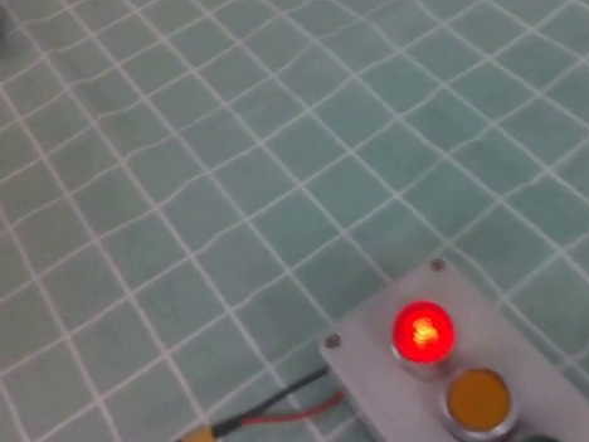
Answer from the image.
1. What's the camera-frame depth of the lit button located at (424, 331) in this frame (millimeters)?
That's 322 millimeters.
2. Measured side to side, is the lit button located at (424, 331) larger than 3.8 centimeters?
nope
